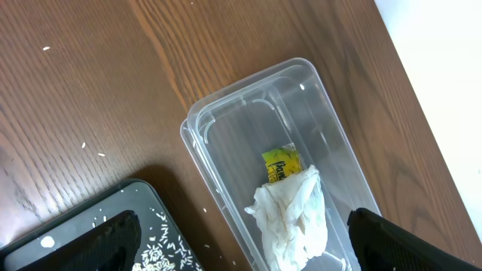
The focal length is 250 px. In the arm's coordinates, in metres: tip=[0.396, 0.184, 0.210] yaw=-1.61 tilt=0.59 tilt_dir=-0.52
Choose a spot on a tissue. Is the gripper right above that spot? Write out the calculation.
Tissue: at (287, 210)
Spot straight below the gripper: (187, 172)
Offset right in the picture ≈ 0.116 m
Offset up in the picture ≈ -0.043 m
Picture right, in the arm's axes = (cos(yaw), sin(yaw)) = (cos(-1.61), sin(-1.61)) = (-0.039, -0.999)
Picture up, in the arm's axes = (-sin(yaw), cos(yaw)) = (0.999, -0.039)
Move = offset right × picture right + offset up × picture up = 0.116 × (-0.039, -0.999) + (-0.043) × (0.999, -0.039) = (-0.047, -0.114) m
New position = tip + move = (0.396, 0.184) + (-0.047, -0.114) = (0.349, 0.070) m
Length of the move = √((-0.047)² + (-0.114)²) = 0.123 m
Lined up (within 0.02 m)? 0.123 ≥ 0.02, so no
